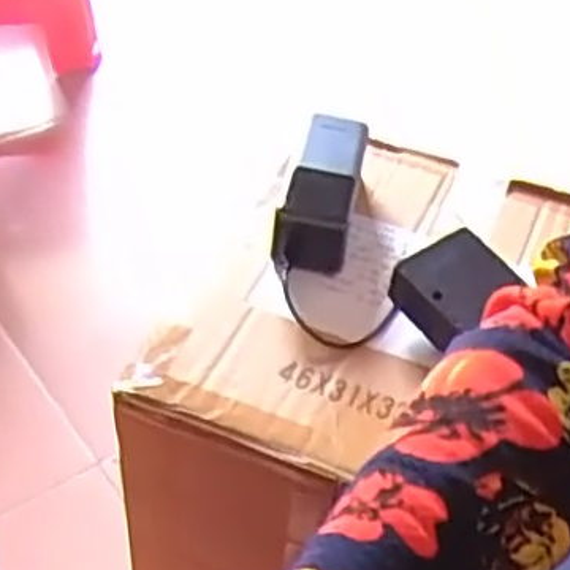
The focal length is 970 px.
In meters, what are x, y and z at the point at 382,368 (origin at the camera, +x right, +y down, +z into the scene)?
(0.066, 0.056, 0.653)

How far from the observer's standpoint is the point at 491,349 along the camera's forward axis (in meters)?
0.309

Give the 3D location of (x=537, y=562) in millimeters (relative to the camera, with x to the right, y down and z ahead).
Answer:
(77, 85, 289)

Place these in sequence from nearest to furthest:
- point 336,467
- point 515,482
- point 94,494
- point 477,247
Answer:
point 515,482, point 336,467, point 477,247, point 94,494

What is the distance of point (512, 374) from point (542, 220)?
19.70 inches

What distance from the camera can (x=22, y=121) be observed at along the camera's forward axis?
5.739ft

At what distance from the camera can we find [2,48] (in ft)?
5.306

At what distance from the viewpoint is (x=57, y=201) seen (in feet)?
5.406

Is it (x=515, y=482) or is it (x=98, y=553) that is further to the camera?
(x=98, y=553)

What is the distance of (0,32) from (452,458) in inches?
57.61

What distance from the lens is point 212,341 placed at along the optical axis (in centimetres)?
65.8

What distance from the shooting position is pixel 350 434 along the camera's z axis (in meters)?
0.615

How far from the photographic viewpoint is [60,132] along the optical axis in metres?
1.583

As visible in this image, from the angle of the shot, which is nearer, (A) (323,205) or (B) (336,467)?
(B) (336,467)

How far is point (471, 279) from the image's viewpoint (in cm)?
65.6

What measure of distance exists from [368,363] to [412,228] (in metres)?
0.145

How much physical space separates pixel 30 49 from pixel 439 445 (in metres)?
1.490

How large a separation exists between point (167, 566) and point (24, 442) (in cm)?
67.2

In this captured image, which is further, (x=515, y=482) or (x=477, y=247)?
(x=477, y=247)

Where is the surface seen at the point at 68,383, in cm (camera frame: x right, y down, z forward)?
(-44.5, 20.6, 205.7)

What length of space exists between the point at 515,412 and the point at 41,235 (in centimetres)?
147.2

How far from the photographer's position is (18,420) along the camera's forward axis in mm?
1386

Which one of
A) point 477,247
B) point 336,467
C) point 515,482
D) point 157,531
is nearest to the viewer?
point 515,482
